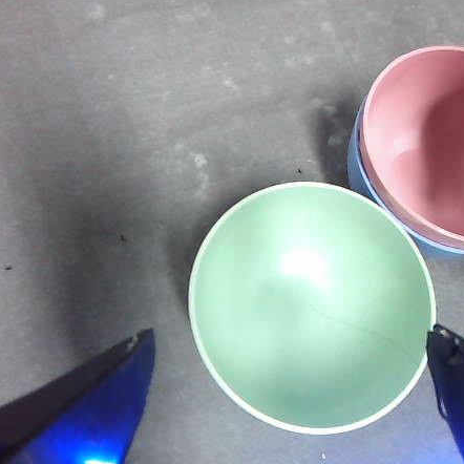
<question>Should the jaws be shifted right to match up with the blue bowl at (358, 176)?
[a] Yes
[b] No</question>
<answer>a</answer>
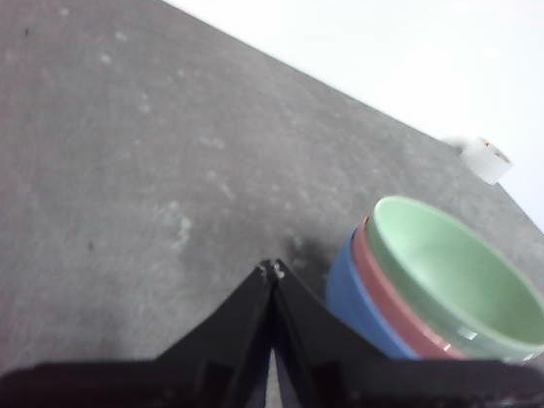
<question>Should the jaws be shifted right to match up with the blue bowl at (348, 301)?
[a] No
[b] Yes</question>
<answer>b</answer>
